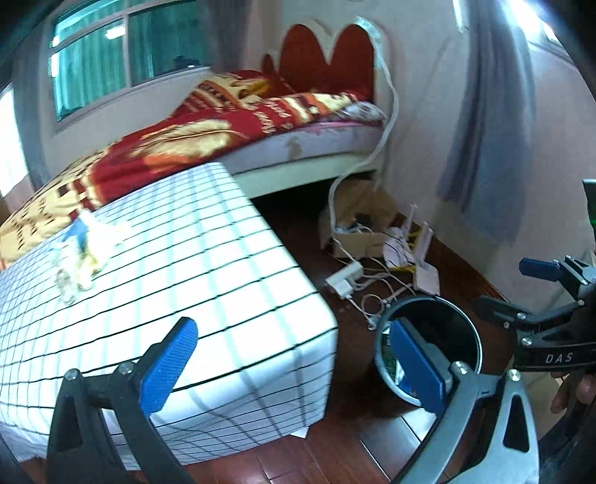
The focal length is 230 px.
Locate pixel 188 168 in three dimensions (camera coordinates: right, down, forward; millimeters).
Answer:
(-275, -227, 536)

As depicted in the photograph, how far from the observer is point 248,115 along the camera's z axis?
0.586 m

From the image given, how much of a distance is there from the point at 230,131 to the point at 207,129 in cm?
7.0

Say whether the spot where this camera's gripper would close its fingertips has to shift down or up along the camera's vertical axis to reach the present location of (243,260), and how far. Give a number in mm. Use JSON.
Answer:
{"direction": "up", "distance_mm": 28}

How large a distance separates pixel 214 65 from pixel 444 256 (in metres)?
2.143

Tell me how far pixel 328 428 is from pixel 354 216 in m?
0.840

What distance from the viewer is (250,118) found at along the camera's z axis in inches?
23.01

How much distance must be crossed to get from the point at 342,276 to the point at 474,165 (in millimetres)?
543

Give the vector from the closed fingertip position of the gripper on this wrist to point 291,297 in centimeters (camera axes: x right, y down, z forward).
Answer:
(0.0, 0.4, 6.8)

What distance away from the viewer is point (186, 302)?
20.2cm

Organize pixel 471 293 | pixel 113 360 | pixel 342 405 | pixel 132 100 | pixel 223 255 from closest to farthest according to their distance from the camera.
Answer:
pixel 113 360 < pixel 223 255 < pixel 342 405 < pixel 471 293 < pixel 132 100

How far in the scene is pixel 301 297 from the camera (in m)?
0.197

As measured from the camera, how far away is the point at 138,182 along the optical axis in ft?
1.586

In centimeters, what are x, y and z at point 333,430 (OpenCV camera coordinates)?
(10.0, 42.4, 41.9)

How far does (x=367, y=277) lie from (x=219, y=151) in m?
0.634

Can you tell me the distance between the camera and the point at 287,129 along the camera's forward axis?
63.3 cm

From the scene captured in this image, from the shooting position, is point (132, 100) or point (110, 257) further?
point (132, 100)

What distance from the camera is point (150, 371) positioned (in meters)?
0.066

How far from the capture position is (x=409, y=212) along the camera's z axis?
91.3 cm

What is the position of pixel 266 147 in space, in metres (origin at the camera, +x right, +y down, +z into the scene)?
(-0.075, -0.324, 0.641)

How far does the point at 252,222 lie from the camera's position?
0.296 meters

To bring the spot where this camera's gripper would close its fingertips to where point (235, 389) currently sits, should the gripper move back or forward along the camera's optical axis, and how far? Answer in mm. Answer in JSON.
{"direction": "forward", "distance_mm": 24}

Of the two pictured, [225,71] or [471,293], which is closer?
[471,293]

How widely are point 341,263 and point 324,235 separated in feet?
0.431

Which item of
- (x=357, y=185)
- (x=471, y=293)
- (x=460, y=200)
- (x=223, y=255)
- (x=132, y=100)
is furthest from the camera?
(x=132, y=100)

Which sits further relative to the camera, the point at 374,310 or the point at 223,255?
the point at 374,310

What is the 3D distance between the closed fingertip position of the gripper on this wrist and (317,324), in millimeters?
57
